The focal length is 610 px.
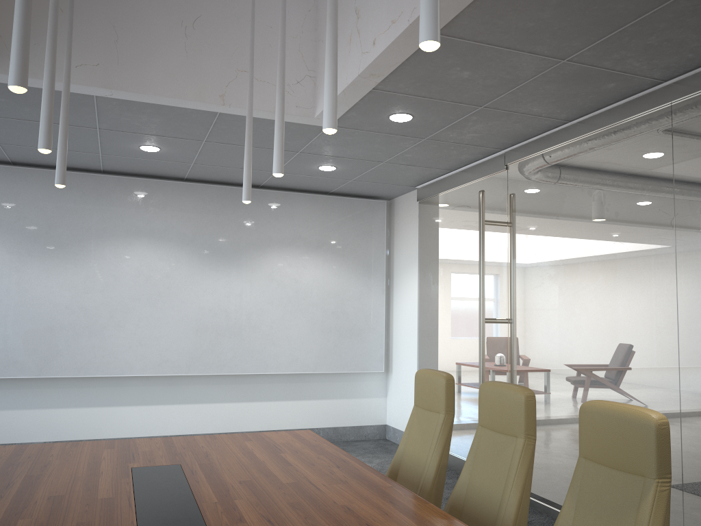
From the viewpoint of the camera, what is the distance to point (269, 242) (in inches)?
323

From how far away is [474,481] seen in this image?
10.8 ft

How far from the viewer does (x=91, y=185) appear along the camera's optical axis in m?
7.45

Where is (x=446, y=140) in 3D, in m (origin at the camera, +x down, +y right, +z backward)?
(-1.21, 0.95, -5.99)

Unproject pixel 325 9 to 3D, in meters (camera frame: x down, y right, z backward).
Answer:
(-2.18, -0.21, -5.22)

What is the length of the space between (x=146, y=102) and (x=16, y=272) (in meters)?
3.33

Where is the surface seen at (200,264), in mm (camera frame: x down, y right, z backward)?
(22, -1934, -7851)

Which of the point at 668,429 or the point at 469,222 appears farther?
the point at 469,222

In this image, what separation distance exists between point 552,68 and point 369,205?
471 cm

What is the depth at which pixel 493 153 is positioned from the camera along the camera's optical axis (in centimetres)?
646

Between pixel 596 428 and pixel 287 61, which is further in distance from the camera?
pixel 287 61

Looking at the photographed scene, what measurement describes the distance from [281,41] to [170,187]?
4332 mm

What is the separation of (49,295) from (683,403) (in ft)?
21.7

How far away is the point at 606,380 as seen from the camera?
4.90m

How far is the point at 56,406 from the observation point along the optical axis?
7.31 meters

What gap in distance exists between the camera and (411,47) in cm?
393

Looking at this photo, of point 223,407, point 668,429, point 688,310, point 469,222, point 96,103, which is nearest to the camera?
point 668,429

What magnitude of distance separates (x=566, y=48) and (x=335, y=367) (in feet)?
18.1

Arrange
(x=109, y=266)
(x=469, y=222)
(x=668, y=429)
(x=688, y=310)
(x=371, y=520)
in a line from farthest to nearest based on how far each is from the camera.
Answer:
(x=109, y=266) → (x=469, y=222) → (x=688, y=310) → (x=371, y=520) → (x=668, y=429)

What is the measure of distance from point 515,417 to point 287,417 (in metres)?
5.62

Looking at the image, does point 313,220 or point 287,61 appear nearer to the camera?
point 287,61

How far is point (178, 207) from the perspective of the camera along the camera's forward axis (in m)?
7.80

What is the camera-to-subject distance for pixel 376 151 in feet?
21.2
